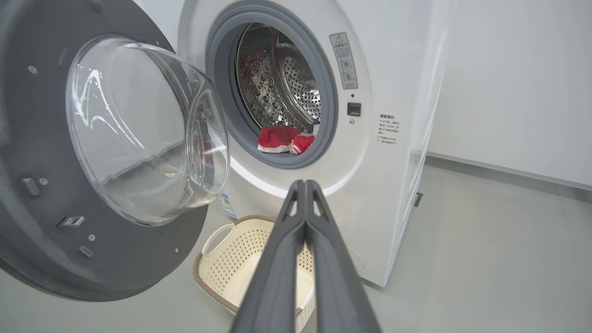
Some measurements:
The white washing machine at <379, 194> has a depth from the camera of 395 mm.
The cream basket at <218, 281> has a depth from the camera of 559 mm.
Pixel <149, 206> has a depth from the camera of 298 mm.
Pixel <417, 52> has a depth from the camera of 266 mm.
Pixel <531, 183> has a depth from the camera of 790 mm.
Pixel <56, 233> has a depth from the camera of 193 mm.
